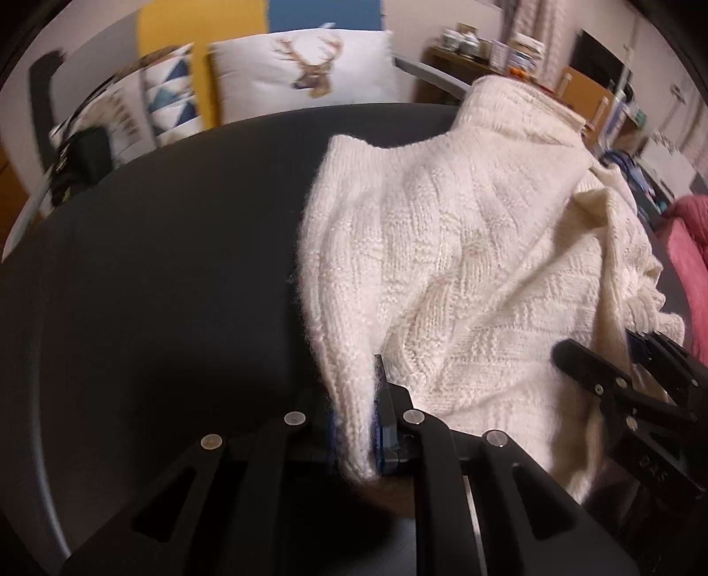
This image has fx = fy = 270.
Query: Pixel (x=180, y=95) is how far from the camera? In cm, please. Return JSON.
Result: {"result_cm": 43.1}
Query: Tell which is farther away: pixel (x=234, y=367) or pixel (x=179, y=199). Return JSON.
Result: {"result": "pixel (x=179, y=199)"}
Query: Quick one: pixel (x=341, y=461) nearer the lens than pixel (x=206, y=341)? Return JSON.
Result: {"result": true}
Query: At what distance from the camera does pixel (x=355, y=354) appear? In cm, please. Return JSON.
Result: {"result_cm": 9.3}
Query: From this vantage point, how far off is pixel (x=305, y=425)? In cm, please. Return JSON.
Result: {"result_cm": 7.1}
